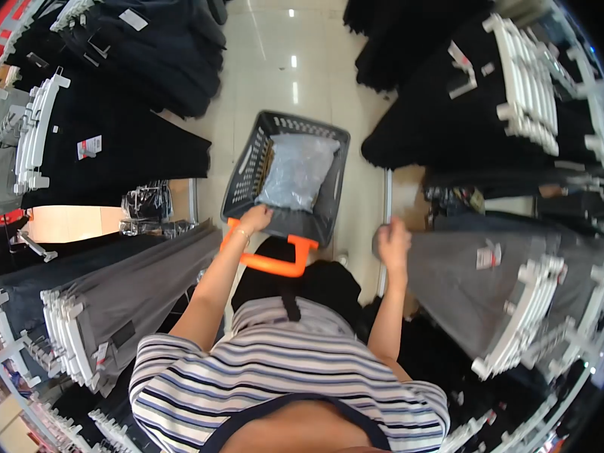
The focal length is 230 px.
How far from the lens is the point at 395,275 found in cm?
45.5

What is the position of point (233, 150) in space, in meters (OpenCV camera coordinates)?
(-0.428, -0.482, 1.377)

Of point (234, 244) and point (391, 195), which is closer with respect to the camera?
point (234, 244)

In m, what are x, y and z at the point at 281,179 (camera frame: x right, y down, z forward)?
(-0.105, -0.237, 1.167)

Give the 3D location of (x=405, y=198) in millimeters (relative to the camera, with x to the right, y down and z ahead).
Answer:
(655, -178, 1361)

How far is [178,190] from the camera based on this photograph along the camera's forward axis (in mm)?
1346

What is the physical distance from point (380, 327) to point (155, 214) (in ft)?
4.707

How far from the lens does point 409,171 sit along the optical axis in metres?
1.280

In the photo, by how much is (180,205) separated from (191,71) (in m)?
0.841

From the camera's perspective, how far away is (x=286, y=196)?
1171mm

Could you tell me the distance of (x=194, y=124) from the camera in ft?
4.295

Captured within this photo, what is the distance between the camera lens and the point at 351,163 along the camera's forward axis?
4.673ft

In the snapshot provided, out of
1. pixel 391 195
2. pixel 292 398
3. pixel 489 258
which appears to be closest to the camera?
pixel 292 398

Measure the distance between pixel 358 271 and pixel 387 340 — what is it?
0.971 meters

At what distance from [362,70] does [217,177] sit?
113.3 centimetres

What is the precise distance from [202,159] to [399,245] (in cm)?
110.2

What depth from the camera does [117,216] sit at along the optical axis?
1312 millimetres

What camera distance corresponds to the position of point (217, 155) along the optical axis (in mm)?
1350

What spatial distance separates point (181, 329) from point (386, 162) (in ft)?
4.360

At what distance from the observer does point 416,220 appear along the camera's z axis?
1.377 m

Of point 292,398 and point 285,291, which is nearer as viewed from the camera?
point 292,398

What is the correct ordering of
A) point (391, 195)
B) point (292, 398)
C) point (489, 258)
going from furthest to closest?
point (391, 195) > point (489, 258) > point (292, 398)
